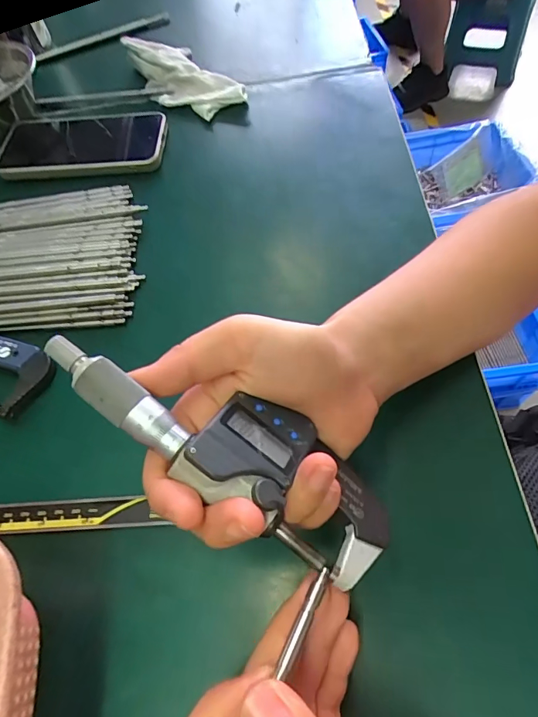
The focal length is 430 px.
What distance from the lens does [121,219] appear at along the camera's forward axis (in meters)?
0.350

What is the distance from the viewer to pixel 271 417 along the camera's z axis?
190 mm

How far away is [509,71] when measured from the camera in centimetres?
171.5

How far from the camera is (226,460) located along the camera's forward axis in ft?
0.538

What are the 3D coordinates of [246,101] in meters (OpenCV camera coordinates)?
(-0.021, -0.239, 0.403)

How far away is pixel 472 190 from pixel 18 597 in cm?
116.1

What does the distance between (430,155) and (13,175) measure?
1002mm

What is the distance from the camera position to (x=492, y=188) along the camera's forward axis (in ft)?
3.325

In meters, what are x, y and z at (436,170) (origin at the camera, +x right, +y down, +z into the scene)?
(0.396, -0.446, 1.027)

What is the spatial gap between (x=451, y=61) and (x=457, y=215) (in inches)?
50.01

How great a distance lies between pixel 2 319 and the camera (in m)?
0.308

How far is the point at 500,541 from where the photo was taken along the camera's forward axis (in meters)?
0.246

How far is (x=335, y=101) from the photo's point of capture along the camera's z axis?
404 millimetres

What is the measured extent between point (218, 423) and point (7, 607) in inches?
4.06

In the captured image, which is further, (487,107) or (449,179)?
(487,107)

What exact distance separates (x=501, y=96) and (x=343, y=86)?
1804 mm

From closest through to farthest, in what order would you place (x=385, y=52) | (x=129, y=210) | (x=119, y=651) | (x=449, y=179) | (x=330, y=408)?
(x=330, y=408), (x=119, y=651), (x=129, y=210), (x=449, y=179), (x=385, y=52)

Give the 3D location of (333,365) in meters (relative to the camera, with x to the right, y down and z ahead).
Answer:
(0.029, 0.003, 0.192)

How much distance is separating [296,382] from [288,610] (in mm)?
90

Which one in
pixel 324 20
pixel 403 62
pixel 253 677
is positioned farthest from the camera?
pixel 403 62

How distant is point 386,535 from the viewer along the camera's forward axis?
7.45 inches

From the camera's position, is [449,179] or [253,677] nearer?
[253,677]

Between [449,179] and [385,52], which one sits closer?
[449,179]
